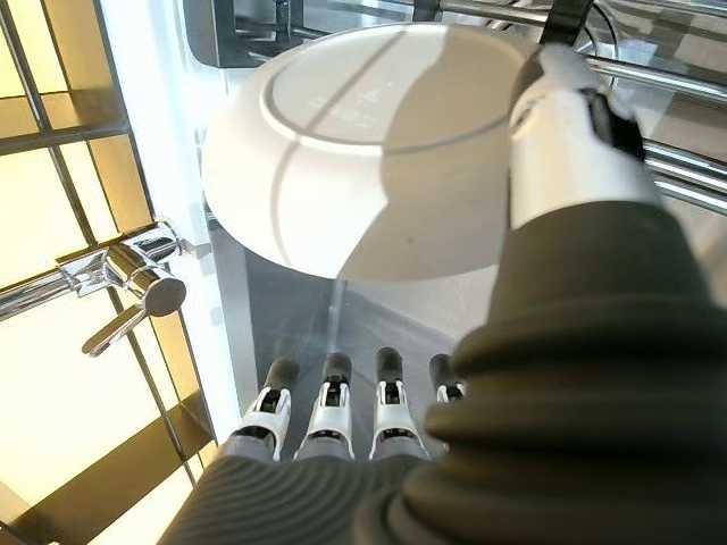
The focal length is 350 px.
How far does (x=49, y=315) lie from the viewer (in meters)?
0.369

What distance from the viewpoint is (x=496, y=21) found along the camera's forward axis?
214 mm

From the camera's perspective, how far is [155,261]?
36.2 centimetres

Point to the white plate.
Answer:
(364, 160)
